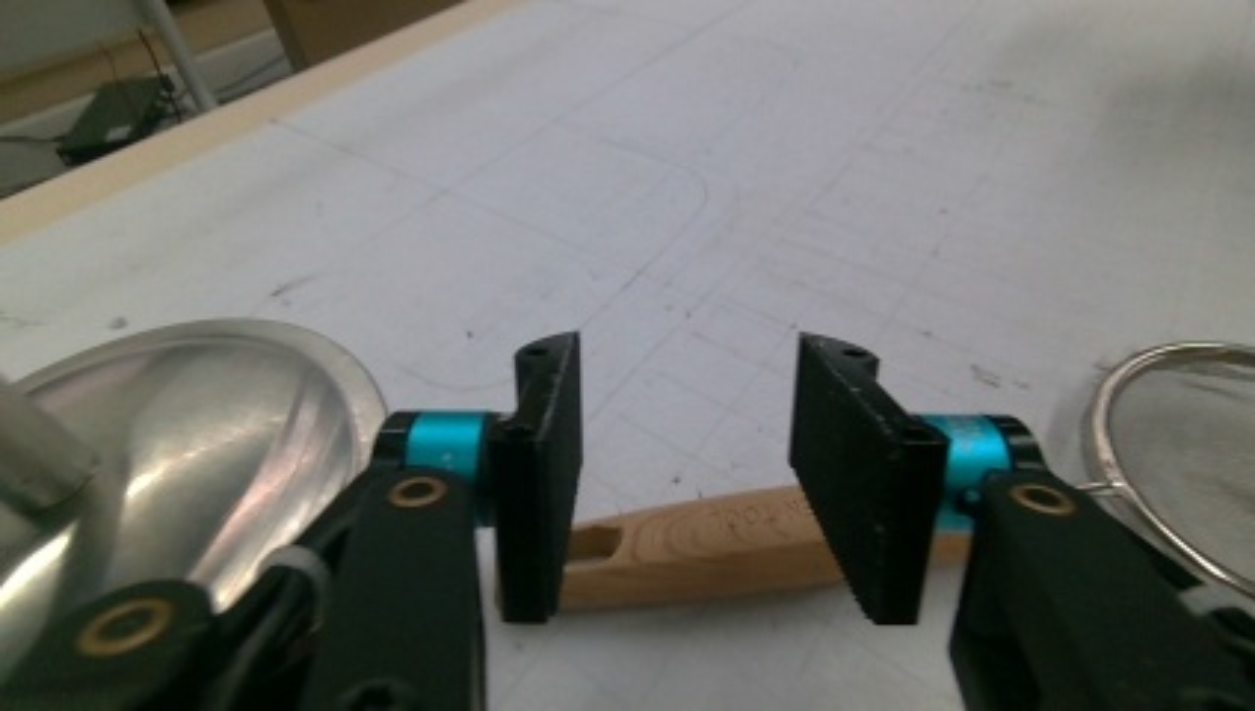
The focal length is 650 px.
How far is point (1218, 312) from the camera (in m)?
0.20
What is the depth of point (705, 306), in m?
0.21
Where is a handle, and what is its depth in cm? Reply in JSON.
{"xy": [726, 546], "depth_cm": 13.8}
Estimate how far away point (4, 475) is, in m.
0.14
